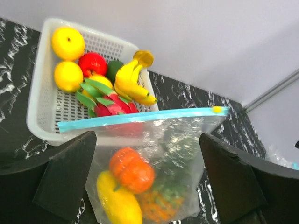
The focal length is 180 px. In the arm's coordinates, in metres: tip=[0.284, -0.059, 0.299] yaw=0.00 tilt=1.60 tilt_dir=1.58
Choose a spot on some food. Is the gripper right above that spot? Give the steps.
Food: pixel (132, 170)
Spot straight below the gripper: (77, 214)
Error right in the image ≈ 0.051 m
Error up in the image ≈ 0.045 m
Image right, in the arm's axes = (cos(yaw), sin(yaw)) = (cos(0.00), sin(0.00)) = (1.000, 0.000)
Image up, in the arm's axes = (-sin(yaw), cos(yaw)) = (0.000, 1.000)
Move = error right * image right + error up * image up = 0.051 * (1.000, 0.000) + 0.045 * (0.000, 1.000) = (0.051, 0.045) m
Target = tip + move = (0.284, -0.059) + (0.051, 0.045) = (0.335, -0.014) m
Distance to move = sqrt(0.051^2 + 0.045^2) = 0.068 m
Lined up (within 0.02 m)? 0.068 >= 0.02, so no
